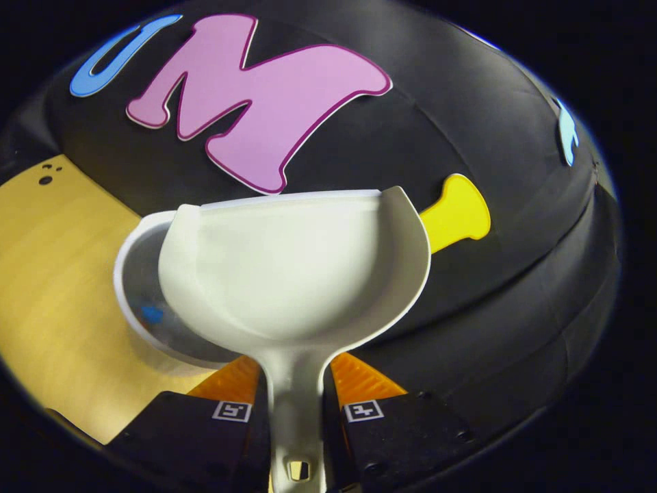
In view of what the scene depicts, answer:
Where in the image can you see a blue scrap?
[152,313]

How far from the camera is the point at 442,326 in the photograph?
482mm

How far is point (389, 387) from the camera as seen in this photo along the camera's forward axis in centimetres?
8.4

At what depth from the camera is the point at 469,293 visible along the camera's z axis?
0.489 metres

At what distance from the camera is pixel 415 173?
1.044 ft

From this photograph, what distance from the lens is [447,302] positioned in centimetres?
49.6

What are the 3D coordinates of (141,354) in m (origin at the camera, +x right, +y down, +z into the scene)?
(-0.227, 0.156, 0.164)

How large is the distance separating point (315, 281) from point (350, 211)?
0.232 ft

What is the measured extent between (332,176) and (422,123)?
177mm

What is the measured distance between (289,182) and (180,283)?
0.248 m

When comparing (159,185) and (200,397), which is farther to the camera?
(159,185)

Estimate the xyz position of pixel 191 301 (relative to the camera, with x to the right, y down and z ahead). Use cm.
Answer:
(-9.4, 4.4, 12.7)

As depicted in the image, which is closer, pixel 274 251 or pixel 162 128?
pixel 274 251

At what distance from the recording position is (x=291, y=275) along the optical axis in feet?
0.523

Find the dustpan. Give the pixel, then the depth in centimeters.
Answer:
(294,267), 16.2 centimeters

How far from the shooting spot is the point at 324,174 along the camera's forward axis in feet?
1.044

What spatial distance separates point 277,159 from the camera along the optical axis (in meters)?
0.296

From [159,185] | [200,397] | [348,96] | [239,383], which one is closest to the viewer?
[200,397]

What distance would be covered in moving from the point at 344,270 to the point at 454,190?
29.6 cm
